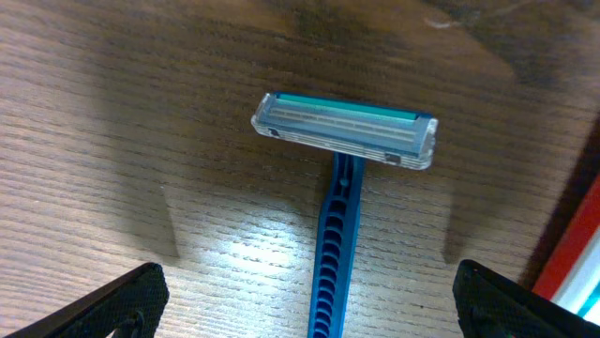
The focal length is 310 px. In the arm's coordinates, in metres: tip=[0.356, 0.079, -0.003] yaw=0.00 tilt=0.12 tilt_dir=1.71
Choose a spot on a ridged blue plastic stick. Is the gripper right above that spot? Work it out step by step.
Ridged blue plastic stick: pixel (340, 210)
Where the gripper would land: (299, 259)
Offset right in the image: about 0.012 m
Offset up in the image: about 0.020 m
Image right, in the arm's axes = (cos(yaw), sin(yaw)) = (cos(0.00), sin(0.00)) = (1.000, 0.000)
Image up, in the arm's axes = (-sin(yaw), cos(yaw)) = (0.000, 1.000)
Move = offset right * image right + offset up * image up = 0.012 * (1.000, 0.000) + 0.020 * (0.000, 1.000) = (0.012, 0.020) m
Goal = tip + move = (0.356, 0.079) + (0.012, 0.020) = (0.368, 0.099) m
Length of the move = sqrt(0.012^2 + 0.020^2) = 0.023 m
Lined up (within 0.02 m)? 0.023 >= 0.02, so no
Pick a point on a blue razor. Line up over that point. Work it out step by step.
Blue razor: pixel (382, 134)
Where the gripper would land: (299, 259)
Offset right in the image: about 0.018 m
Offset up in the image: about 0.048 m
Image right, in the arm's axes = (cos(yaw), sin(yaw)) = (cos(0.00), sin(0.00)) = (1.000, 0.000)
Image up, in the arm's axes = (-sin(yaw), cos(yaw)) = (0.000, 1.000)
Move = offset right * image right + offset up * image up = 0.018 * (1.000, 0.000) + 0.048 * (0.000, 1.000) = (0.018, 0.048) m
Goal = tip + move = (0.356, 0.079) + (0.018, 0.048) = (0.374, 0.127) m
Length of the move = sqrt(0.018^2 + 0.048^2) = 0.051 m
Already lined up (within 0.02 m)? 0.051 >= 0.02, so no
